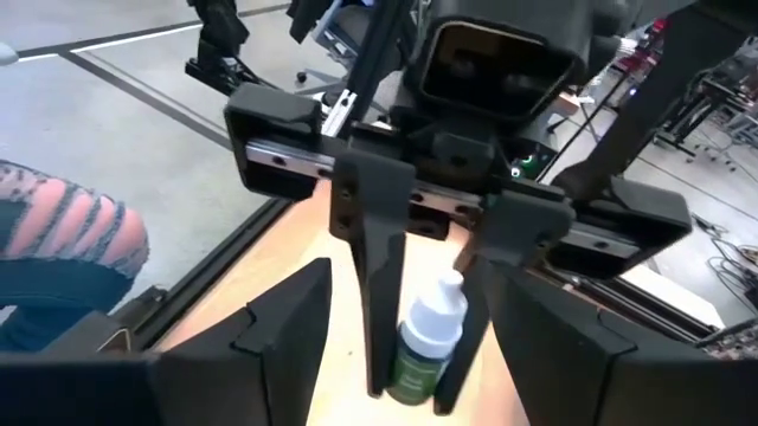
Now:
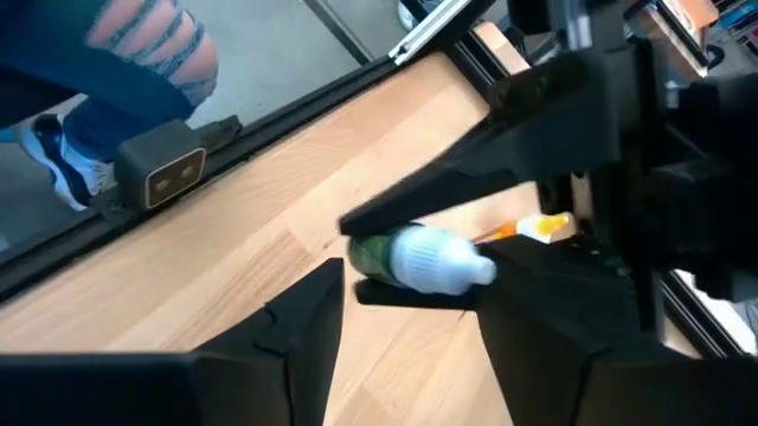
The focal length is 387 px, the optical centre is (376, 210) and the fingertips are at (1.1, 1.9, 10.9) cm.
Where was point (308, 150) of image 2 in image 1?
[237, 288]
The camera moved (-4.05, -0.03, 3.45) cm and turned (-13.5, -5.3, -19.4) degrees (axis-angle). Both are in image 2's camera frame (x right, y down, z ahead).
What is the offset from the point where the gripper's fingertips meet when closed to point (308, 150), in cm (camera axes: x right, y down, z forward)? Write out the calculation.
In image 1: (237, 288)
Lens distortion: small
Without the rotation = (237, 288) rotated by (13.5, 5.3, 19.4) degrees = (274, 154)
Shift in x = 274 - 308 = -34 px
Pixels from centre = 274 - 376 = -102 px
Depth = (focal length * move right - pixels from centre * move ahead) / shift = (387 * (-4.05) - (-102) * 3.45) / (-34) = (-1567.35 - (-351.9)) / (-34) = -1215.45 / (-34) = 35.7 cm
Right of the camera = (x - centre x) * depth / focal length = (308 - 376) * 35.7 / 387 = -6.3 cm
Down from the camera = (y - centre y) * depth / focal length = (150 - 210) * 35.7 / 387 = -5.5 cm
From the fingertips = (right, down, depth) - fingertips = (-6.3, -5.5, 35.7) - (1.1, 1.9, 10.9) = (-7.4, -7.4, 24.8) cm
Between the fingers? no
